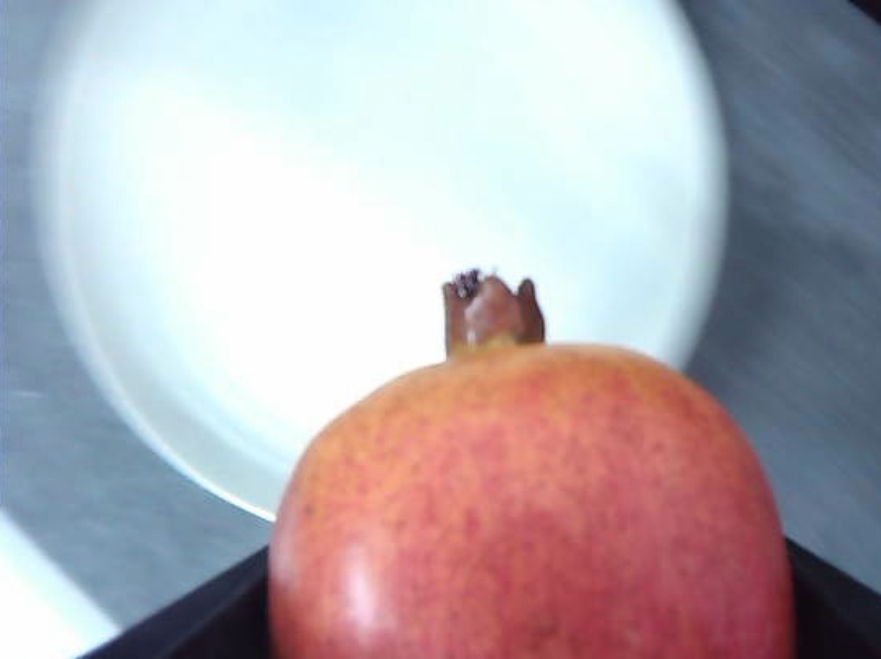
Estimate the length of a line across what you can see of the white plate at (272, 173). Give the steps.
Actual size ≈ 22.9 cm
Edge pixels: (46, 259), (716, 259)
Apparent size = 716 − 46 = 670 px
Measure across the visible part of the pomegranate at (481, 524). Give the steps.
Actual size ≈ 6.8 cm
Edge pixels: (275, 524), (778, 524)
Apparent size = 778 − 275 = 503 px
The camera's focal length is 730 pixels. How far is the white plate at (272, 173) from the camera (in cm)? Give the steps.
Depth = focal length × actual size / apparent size = 730 × 22.9 / 670 = 25.0 cm
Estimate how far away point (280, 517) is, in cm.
10.1
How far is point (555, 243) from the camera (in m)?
0.23
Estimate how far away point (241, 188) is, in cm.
24.3
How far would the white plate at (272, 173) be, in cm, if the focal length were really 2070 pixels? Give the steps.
Depth = focal length × actual size / apparent size = 2070 × 22.9 / 670 = 70.8 cm
